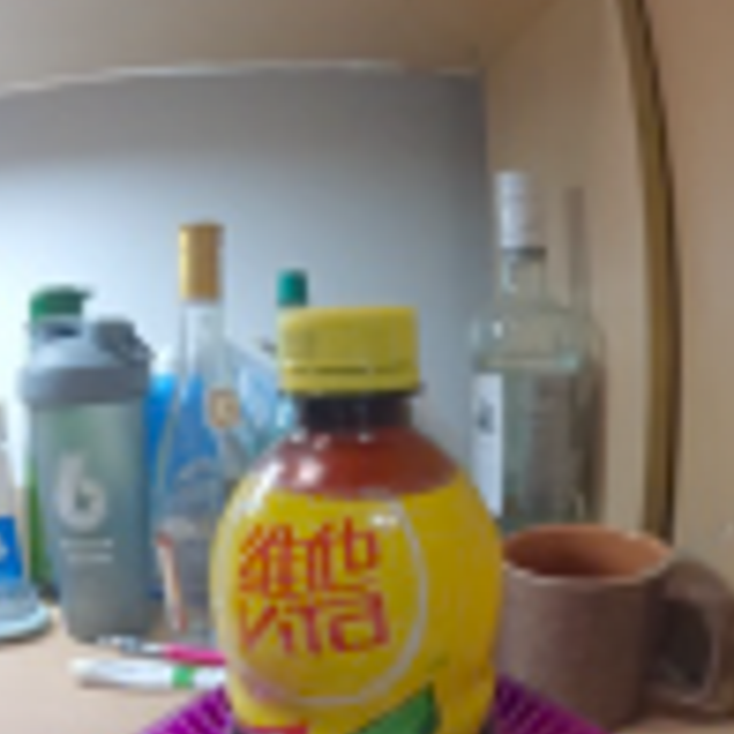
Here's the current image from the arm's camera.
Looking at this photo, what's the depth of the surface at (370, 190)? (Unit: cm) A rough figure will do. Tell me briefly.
Roughly 72 centimetres.
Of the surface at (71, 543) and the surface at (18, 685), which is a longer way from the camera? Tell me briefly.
The surface at (71, 543) is deeper.
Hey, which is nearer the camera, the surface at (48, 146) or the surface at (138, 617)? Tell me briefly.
Going with the surface at (138, 617).
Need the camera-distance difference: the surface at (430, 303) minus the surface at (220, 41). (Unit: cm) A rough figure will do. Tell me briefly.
Looks like 25 centimetres.
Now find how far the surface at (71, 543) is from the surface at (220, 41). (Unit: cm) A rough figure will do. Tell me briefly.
Just about 41 centimetres.
